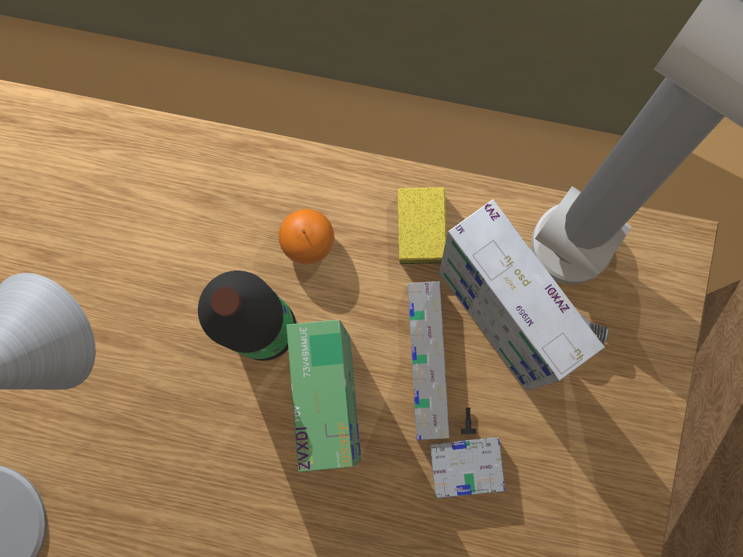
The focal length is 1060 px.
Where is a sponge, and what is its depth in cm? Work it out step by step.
Pixel: (421, 225)
Edges: (421, 188), (423, 263)
Span in pixels = √((423 − 421)² + (263 − 188)²) = 75 px
Real span ≈ 9.9 cm
Distance = focal length × real span / span in pixels = 1060 × 9.9 / 75 = 139.9 cm
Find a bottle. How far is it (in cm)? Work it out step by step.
Pixel: (245, 315)
Edges: (231, 350), (262, 280)
Span in pixels = √((262 − 231)² + (350 − 280)²) = 77 px
Real span ≈ 8.5 cm
Distance = focal length × real span / span in pixels = 1060 × 8.5 / 77 = 117.0 cm
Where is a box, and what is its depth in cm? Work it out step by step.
Pixel: (515, 299)
Edges: (457, 225), (569, 373)
Span in pixels = √((569 − 457)² + (373 − 225)²) = 186 px
Real span ≈ 19.3 cm
Distance = focal length × real span / span in pixels = 1060 × 19.3 / 186 = 110.0 cm
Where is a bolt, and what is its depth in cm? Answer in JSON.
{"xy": [468, 423], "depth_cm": 138.6}
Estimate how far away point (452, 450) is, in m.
1.366
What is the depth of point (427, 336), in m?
1.379
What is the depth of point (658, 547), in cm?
137.0
